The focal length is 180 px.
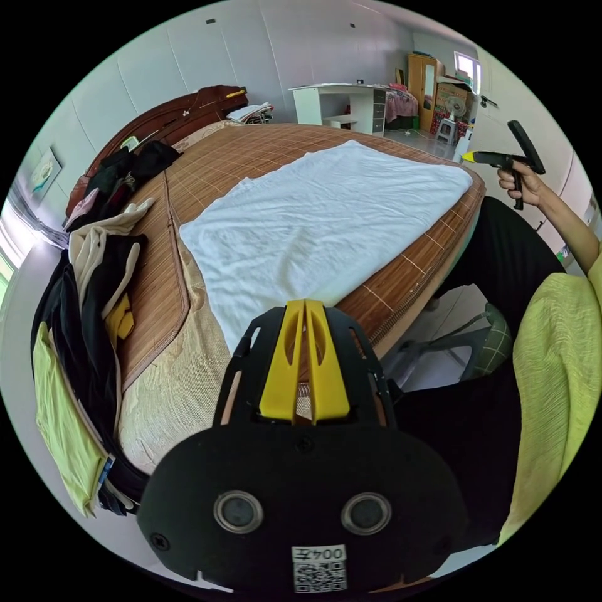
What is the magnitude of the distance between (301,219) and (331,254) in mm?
135

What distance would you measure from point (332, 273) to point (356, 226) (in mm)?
118

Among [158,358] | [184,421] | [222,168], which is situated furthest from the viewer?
[222,168]

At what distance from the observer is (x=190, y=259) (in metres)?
0.366

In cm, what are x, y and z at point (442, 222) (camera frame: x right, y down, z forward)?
(27.9, -16.7, 26.6)

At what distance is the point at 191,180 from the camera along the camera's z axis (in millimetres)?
625

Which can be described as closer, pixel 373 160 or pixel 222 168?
pixel 373 160

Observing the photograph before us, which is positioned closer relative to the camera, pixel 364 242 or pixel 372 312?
pixel 372 312

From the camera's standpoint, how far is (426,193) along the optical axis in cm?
29.9

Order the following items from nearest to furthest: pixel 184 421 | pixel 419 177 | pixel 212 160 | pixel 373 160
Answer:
pixel 184 421 < pixel 419 177 < pixel 373 160 < pixel 212 160

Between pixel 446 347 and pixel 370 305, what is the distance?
0.537 metres

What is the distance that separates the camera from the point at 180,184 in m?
0.639

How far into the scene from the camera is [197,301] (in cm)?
29.6

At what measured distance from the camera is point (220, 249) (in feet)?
1.089

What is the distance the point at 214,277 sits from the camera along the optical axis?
11.78 inches

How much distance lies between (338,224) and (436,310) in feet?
3.373

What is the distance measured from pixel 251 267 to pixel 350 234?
17.0cm

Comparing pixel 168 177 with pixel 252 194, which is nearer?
pixel 252 194

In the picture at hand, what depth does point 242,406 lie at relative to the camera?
61 mm

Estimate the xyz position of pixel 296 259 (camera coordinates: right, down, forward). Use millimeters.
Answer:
(-11, -73, 268)

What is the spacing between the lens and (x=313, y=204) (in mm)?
357

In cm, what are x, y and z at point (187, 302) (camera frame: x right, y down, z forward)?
(-22.6, -0.8, 30.0)

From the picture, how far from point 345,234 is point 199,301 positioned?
0.287 meters
